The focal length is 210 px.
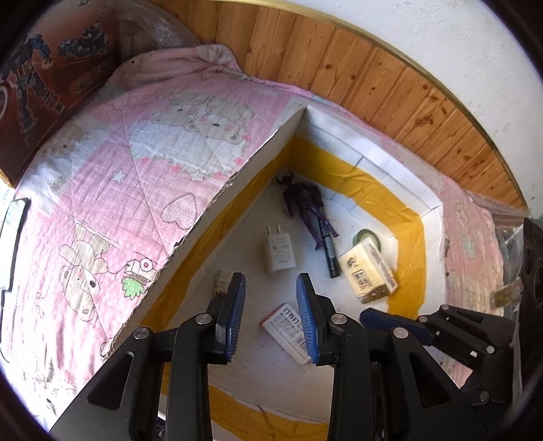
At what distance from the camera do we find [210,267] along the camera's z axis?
225 mm

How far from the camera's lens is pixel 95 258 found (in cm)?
19.3

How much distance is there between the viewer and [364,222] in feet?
0.998

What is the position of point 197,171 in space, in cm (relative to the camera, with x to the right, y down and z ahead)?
(-10.3, -7.7, 28.2)

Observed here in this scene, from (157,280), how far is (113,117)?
0.397 meters

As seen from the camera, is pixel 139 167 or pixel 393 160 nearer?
pixel 393 160

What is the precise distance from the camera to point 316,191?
0.970 ft

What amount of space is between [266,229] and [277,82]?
1.355ft

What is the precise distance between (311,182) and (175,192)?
0.625 feet

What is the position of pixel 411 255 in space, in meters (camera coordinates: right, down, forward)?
(0.195, 0.041, 0.238)

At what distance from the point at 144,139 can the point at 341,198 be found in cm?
33.3

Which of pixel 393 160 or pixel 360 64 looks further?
pixel 360 64

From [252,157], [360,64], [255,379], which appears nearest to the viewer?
[252,157]

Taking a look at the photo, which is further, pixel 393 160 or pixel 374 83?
pixel 374 83

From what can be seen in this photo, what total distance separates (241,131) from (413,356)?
1.218ft

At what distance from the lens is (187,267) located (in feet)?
0.486

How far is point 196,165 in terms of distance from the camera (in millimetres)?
285

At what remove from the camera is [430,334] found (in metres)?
0.094

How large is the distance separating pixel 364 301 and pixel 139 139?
1.384ft

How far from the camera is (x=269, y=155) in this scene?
0.197 metres

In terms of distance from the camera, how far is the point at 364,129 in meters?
0.449

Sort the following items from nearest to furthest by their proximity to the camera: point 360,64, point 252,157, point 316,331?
point 316,331 → point 252,157 → point 360,64

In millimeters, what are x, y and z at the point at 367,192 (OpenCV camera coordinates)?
(136, -45, 265)
